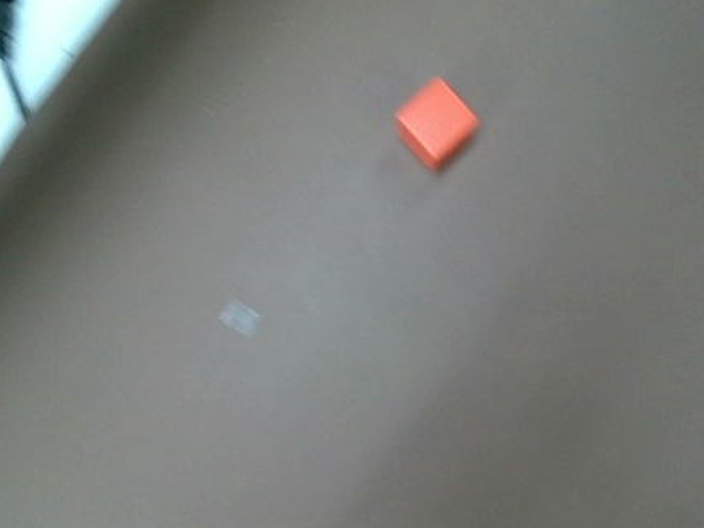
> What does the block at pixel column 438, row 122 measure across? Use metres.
~0.057 metres.
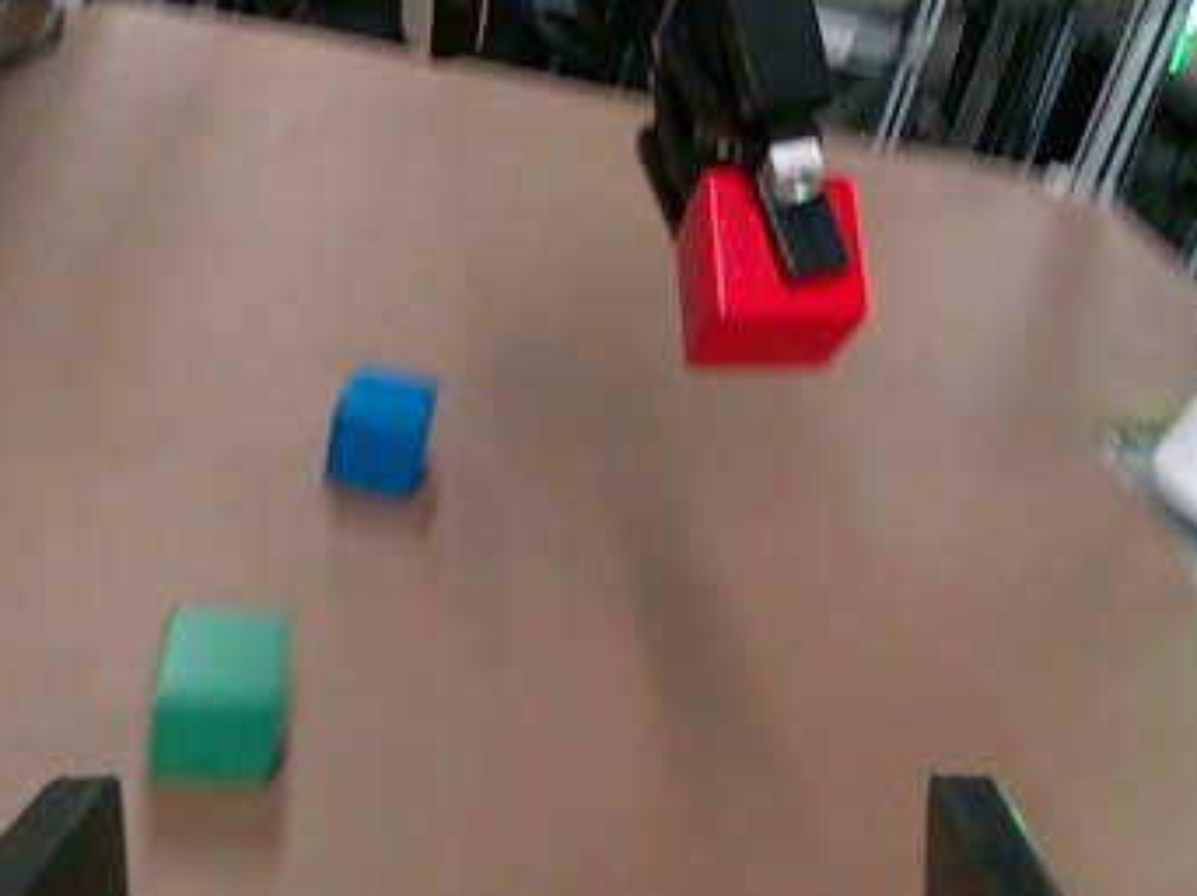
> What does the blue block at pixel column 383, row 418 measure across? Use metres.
~0.053 metres.
